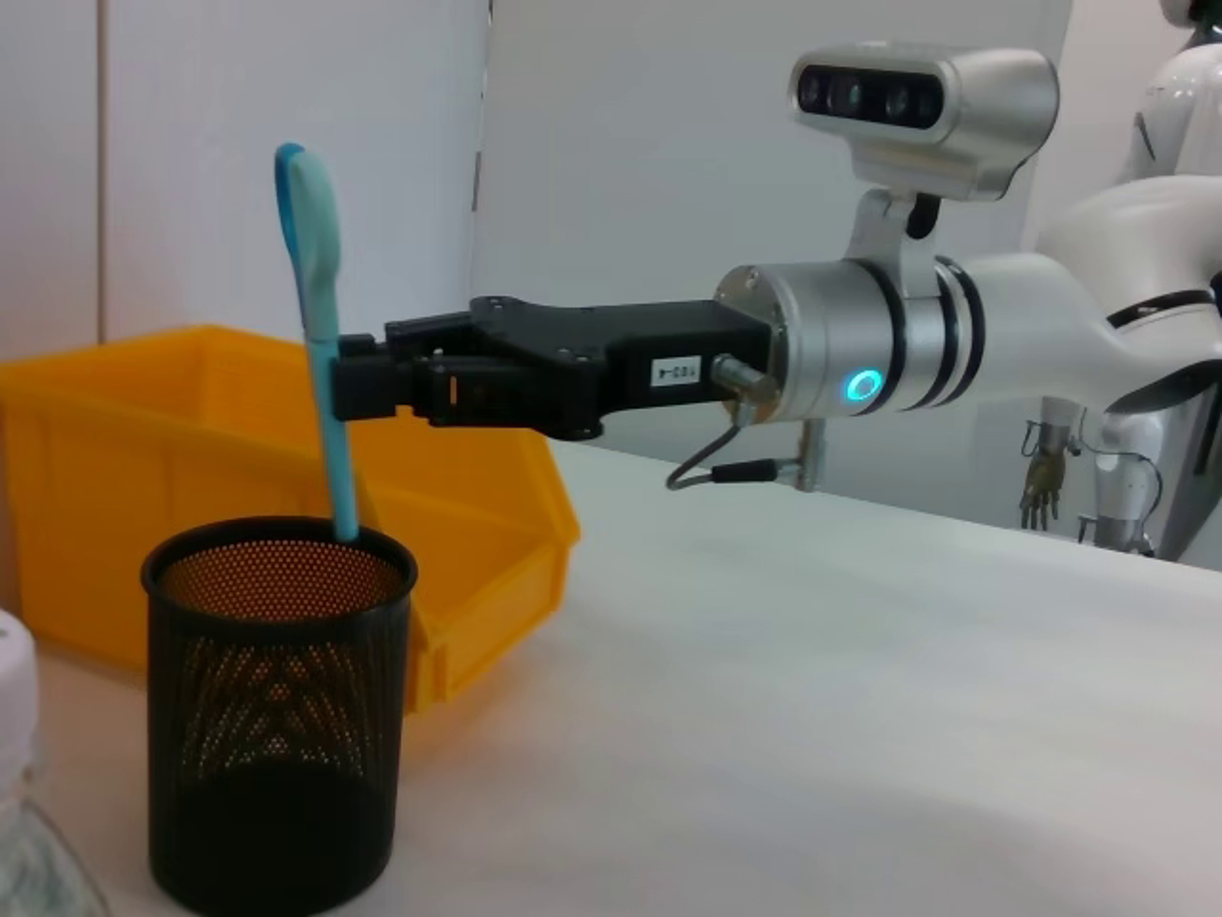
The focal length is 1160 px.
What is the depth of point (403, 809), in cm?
42.2
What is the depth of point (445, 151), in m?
0.813
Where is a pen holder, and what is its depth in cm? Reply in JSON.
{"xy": [277, 746], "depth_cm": 34.5}
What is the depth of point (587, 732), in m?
0.485
